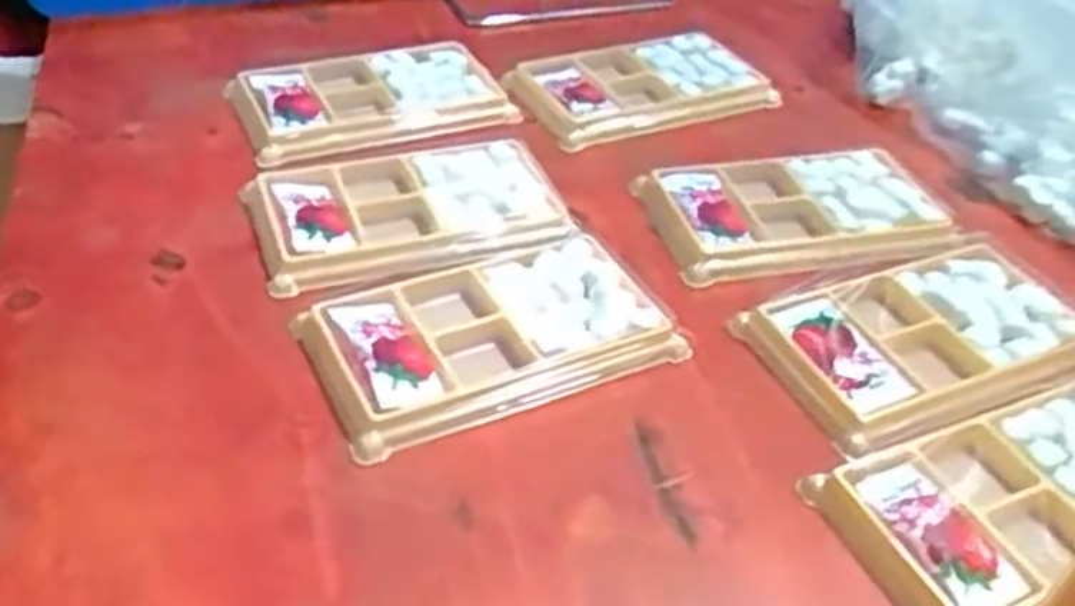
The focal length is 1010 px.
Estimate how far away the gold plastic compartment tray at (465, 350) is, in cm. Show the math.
Edge pixels: (324, 391), (640, 286)
Real span ≈ 13.1 cm
Apparent span = √((640 − 324)² + (391 − 286)²) = 333 px
Distance = focal length × real span / apparent span = 1010 × 13.1 / 333 = 39.7 cm
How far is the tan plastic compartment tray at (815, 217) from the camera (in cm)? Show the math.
Edge pixels: (658, 234), (931, 195)
Real span ≈ 12.9 cm
Apparent span = √((931 − 658)² + (234 − 195)²) = 276 px
Distance = focal length × real span / apparent span = 1010 × 12.9 / 276 = 47.2 cm
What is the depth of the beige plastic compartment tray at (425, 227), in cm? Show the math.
Edge pixels: (256, 240), (551, 184)
Real span ≈ 13.6 cm
Apparent span = √((551 − 256)² + (240 − 184)²) = 300 px
Distance = focal length × real span / apparent span = 1010 × 13.6 / 300 = 45.8 cm
